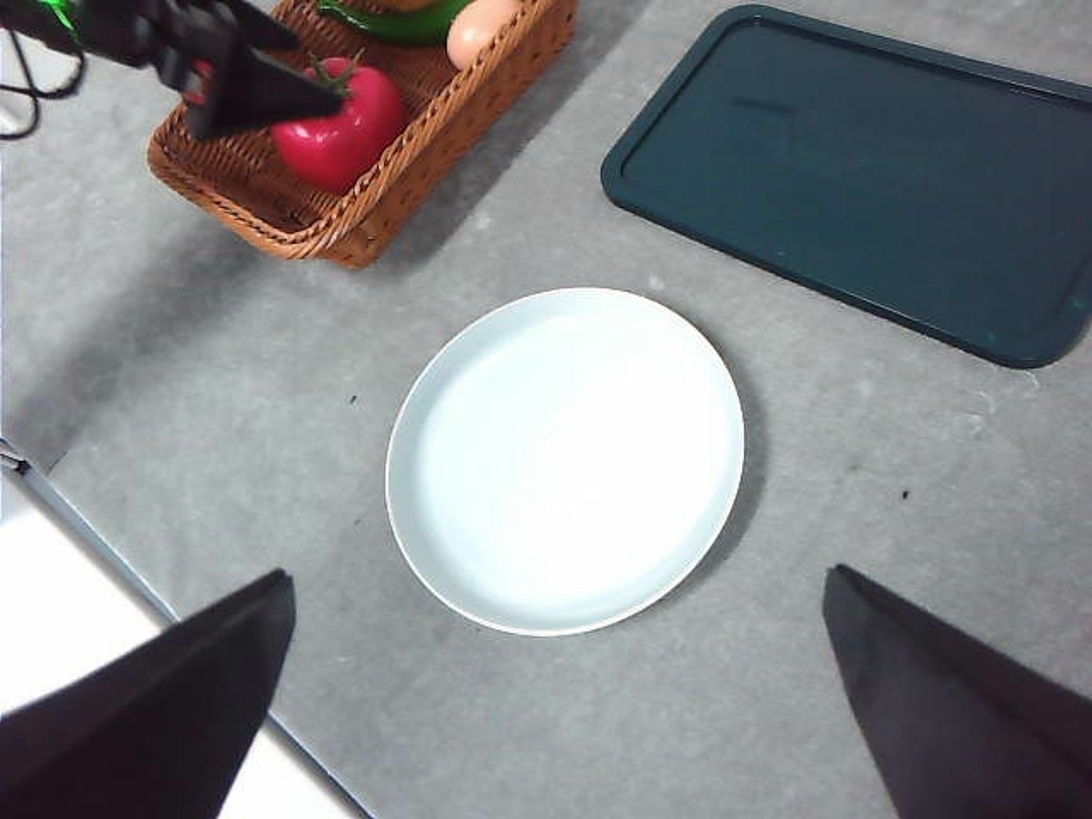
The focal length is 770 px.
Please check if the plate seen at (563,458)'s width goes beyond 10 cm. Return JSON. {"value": true}
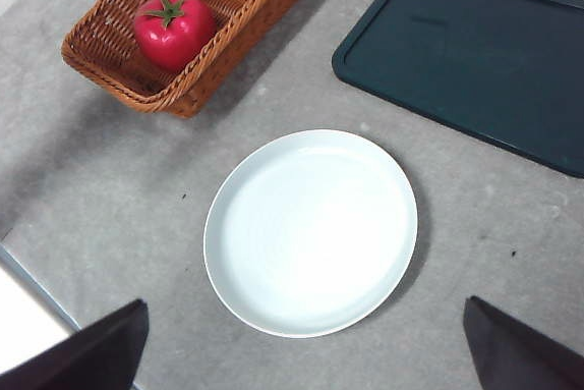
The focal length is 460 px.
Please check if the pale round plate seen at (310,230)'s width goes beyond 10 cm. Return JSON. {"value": true}
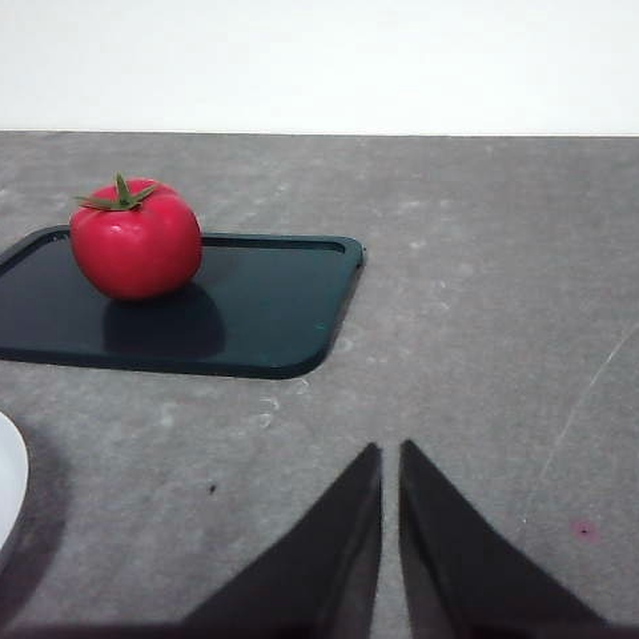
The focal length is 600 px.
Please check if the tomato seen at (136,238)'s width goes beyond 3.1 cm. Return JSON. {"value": true}
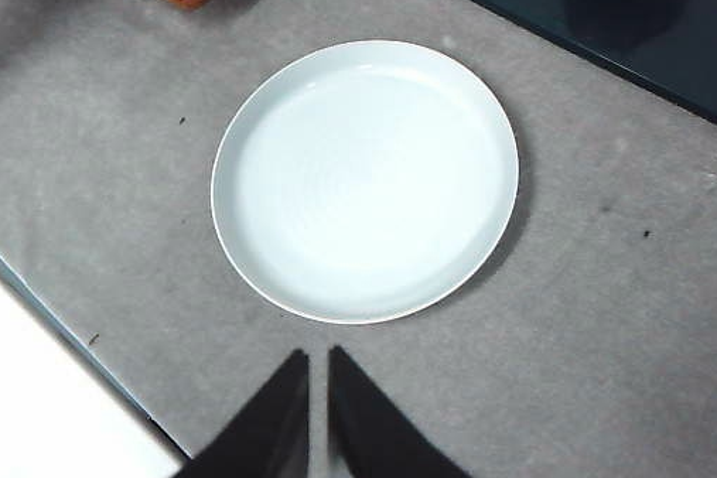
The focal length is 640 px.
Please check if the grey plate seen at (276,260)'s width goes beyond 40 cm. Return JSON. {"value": false}
